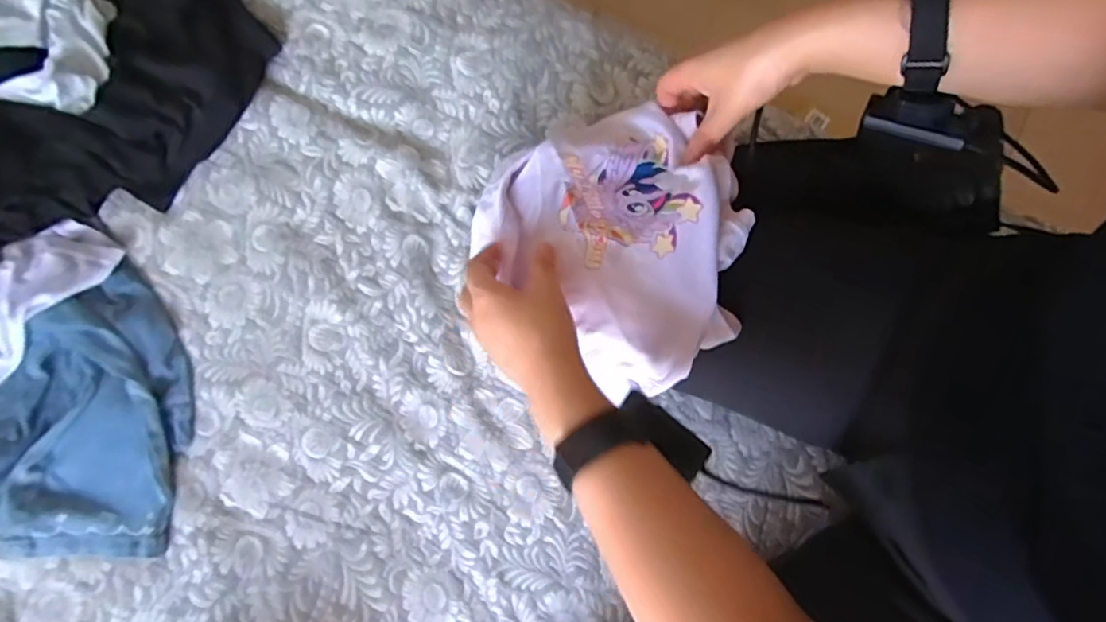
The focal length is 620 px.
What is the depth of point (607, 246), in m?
0.443
